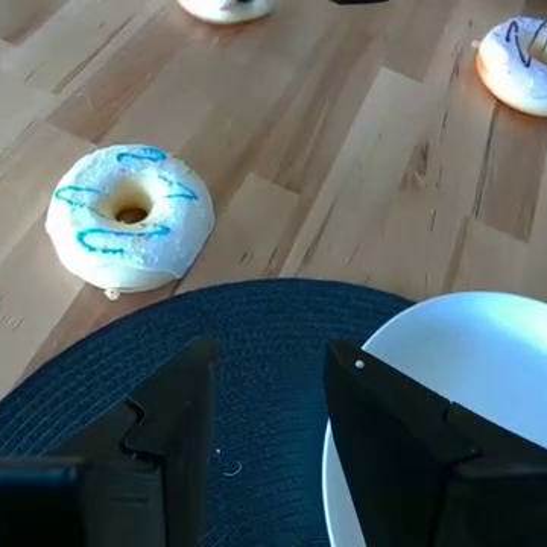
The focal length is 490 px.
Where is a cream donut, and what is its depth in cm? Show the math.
Location: (131, 207)
Opposite edges: (64, 177), (193, 260)
Apparent size = √((193 − 64)² + (260 − 177)²) = 153 px
Physical size ≈ 7.9 cm
Distance from the camera = focal length × physical size / apparent size = 490 × 7.9 / 153 = 25.3 cm
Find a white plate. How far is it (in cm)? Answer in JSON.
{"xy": [502, 351], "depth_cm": 26.7}
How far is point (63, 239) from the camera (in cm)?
24.2
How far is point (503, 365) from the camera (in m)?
0.265
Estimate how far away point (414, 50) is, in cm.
38.6
